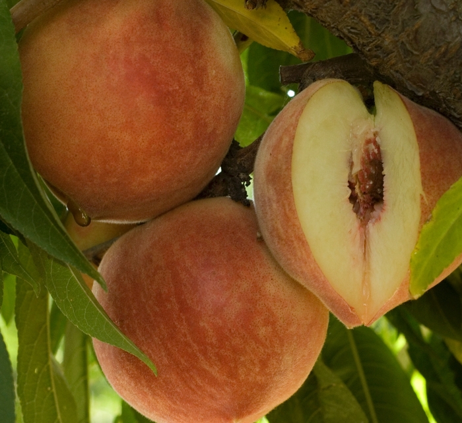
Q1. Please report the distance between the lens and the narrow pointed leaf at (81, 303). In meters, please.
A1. approximately 0.275 meters

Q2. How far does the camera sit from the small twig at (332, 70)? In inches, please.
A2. approximately 11.4 inches

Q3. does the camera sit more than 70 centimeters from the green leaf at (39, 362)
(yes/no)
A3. no

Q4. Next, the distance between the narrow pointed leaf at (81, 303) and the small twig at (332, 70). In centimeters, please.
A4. approximately 10.4 centimeters

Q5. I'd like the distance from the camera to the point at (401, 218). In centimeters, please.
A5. approximately 26.2 centimeters

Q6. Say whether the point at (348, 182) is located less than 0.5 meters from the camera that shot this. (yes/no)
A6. yes

